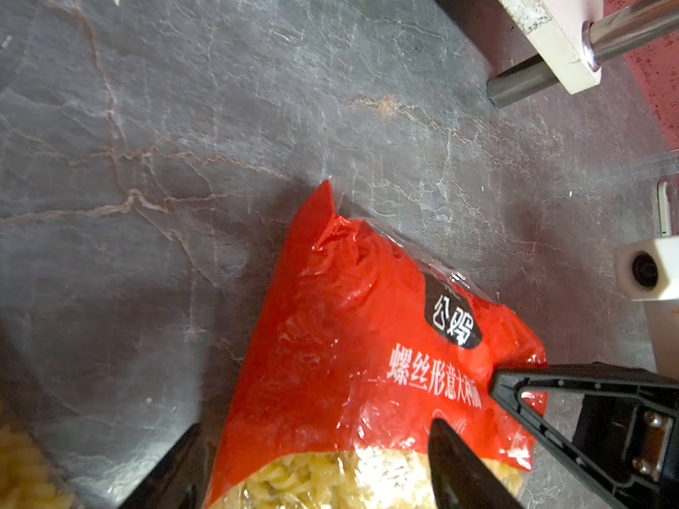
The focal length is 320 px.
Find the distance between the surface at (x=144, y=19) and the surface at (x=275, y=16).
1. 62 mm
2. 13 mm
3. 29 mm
1
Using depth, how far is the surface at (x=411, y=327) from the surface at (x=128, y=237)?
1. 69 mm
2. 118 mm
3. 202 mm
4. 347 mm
2
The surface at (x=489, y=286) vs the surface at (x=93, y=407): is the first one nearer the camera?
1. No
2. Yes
1
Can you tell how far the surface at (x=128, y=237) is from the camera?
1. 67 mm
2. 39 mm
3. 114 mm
3
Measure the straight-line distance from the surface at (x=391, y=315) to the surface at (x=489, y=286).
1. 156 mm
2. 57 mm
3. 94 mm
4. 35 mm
1
